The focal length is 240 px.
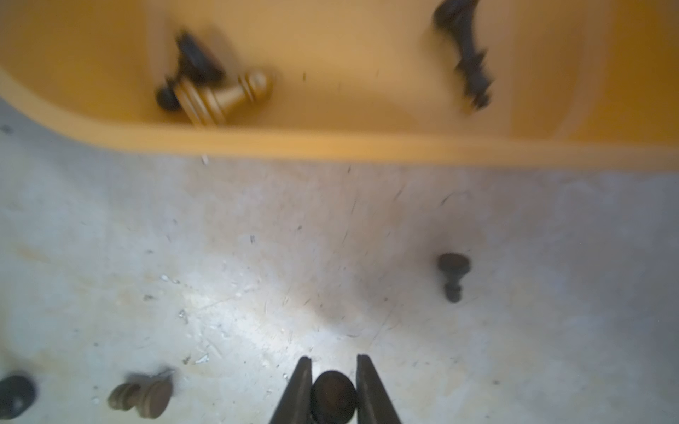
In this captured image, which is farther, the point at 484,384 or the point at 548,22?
the point at 484,384

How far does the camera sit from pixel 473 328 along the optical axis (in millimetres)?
134

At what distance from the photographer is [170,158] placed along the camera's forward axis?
0.122 m

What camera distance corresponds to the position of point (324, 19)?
0.374 ft

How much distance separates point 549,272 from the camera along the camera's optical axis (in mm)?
132

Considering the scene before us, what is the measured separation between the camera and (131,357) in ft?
0.432

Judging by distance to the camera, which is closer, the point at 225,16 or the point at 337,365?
the point at 225,16

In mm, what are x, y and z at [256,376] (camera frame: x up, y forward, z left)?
(-82, 134, 44)

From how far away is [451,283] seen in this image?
12.3cm

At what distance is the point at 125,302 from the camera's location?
0.129 metres

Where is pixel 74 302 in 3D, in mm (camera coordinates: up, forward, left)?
(-41, 128, 141)

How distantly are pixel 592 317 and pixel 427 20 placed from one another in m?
0.176

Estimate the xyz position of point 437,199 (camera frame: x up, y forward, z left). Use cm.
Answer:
(1.1, 12.6, -5.4)

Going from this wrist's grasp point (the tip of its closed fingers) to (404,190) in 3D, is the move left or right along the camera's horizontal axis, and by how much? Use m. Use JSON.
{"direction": "right", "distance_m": 0.036}

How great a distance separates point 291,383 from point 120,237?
117 millimetres

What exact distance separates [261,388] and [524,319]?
153 millimetres

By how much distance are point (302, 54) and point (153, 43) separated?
0.068 metres

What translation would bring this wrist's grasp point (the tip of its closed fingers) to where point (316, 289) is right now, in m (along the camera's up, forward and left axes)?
(0.016, 0.035, 0.011)

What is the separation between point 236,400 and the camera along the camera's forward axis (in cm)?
13.5

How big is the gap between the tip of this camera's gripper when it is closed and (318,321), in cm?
3.8

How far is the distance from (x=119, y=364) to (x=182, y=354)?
0.117 feet

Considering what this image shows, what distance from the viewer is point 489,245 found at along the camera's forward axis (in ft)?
0.425

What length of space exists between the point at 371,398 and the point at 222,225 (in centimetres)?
10.1

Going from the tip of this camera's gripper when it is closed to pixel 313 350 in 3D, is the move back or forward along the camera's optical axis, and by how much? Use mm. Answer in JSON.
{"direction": "forward", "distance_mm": 38}
